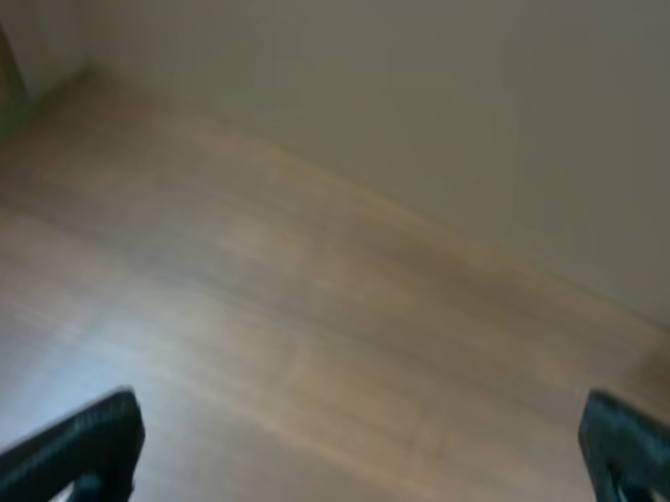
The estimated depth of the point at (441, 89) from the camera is 0.512 metres.
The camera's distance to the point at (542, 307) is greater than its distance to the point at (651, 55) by 0.247 metres.
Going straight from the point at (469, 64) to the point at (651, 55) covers 0.168 metres.
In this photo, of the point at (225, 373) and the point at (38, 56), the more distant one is the point at (38, 56).
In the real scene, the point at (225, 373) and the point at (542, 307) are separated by 0.445 metres, point to point.
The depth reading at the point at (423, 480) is 0.475 metres.
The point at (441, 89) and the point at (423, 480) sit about 0.432 metres from each other.
